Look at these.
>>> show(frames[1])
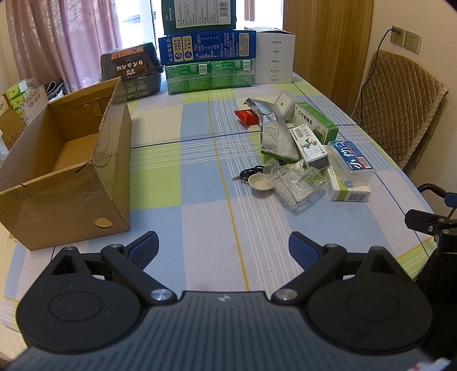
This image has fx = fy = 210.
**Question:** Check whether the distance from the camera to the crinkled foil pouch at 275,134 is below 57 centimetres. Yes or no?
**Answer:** Yes

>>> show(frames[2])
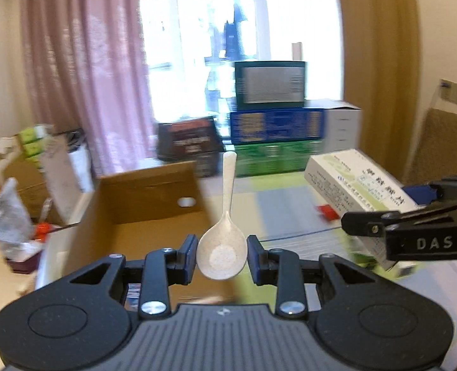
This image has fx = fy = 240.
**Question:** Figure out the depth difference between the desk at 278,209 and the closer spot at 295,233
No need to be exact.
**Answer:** Roughly 7 centimetres

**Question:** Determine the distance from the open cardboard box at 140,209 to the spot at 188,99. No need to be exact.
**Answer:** Roughly 138 centimetres

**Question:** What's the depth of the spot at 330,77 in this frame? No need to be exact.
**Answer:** Roughly 80 centimetres

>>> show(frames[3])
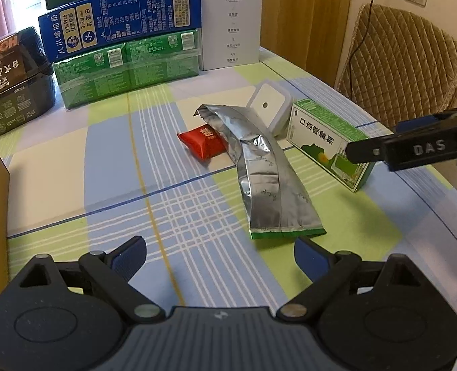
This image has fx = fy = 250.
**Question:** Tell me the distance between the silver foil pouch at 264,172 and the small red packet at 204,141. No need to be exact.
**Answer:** Roughly 9 centimetres

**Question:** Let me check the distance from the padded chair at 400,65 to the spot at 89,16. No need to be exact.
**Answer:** Roughly 82 centimetres

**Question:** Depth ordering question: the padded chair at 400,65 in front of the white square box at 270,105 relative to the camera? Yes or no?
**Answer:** No

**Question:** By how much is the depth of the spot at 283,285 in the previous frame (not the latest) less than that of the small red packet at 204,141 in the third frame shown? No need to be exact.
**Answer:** 20 centimetres

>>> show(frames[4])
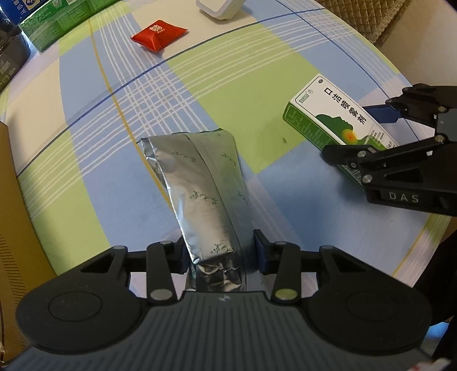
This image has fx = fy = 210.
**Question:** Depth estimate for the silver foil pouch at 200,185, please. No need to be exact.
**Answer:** Roughly 11 centimetres

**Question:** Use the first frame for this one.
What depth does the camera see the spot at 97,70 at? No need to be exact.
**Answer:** Roughly 127 centimetres

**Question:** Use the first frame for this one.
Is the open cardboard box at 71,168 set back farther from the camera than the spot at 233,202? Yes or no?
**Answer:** No

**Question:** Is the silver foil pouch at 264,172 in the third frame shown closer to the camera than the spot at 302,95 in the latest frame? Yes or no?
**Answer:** No

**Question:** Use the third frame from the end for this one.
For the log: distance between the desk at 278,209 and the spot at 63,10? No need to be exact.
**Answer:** Roughly 181 centimetres

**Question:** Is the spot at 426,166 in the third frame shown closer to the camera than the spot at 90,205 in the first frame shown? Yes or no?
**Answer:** No

